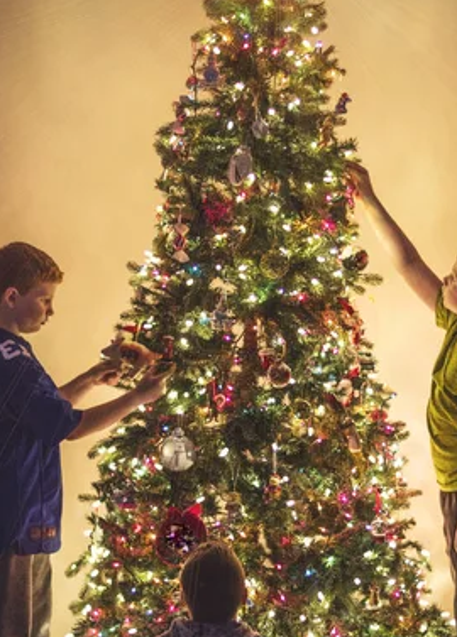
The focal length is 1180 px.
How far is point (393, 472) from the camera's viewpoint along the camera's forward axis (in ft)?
14.5

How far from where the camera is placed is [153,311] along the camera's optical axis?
4183 mm

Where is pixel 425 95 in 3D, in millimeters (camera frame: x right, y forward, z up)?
(888, 5373, 1003)

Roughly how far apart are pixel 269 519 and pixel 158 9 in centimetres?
266

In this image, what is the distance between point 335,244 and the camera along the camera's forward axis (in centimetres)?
426

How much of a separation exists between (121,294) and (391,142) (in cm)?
143

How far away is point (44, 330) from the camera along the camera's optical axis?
516cm

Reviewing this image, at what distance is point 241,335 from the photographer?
4258mm

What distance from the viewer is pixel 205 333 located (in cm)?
403

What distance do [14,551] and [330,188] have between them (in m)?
1.69

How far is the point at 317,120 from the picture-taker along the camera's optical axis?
14.2 feet

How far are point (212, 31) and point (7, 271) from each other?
1147 millimetres

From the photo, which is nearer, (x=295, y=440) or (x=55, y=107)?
(x=295, y=440)

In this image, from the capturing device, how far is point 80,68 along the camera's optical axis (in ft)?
17.6

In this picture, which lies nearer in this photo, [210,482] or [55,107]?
[210,482]

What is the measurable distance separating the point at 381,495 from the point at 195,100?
160cm

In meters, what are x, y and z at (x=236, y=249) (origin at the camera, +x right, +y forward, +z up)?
(0.03, 4.18, 0.24)

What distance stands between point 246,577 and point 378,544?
0.49m

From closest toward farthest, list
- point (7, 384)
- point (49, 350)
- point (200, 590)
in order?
1. point (200, 590)
2. point (7, 384)
3. point (49, 350)

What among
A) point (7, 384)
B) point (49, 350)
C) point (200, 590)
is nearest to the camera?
point (200, 590)

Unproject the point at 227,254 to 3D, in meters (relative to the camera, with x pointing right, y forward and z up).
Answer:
(0.00, 4.19, 0.23)

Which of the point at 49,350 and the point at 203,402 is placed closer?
the point at 203,402

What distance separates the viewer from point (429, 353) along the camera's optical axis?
526 cm
